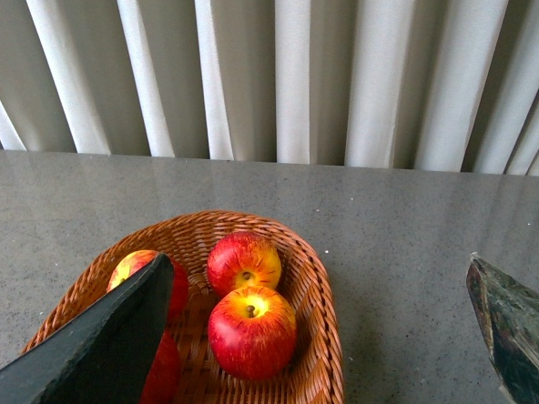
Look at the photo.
Operator: Homework: in the wrist camera image, how far above or below the gripper axis is the apple at 252,322?
Robot: down: 15.3cm
Operator: Sideways move to line up with the apple at 252,322, please.
Robot: left: 3.2cm
Operator: Along the approach direction, how far is the apple at 252,322 past the fingertips?
Robot: about 11.0cm
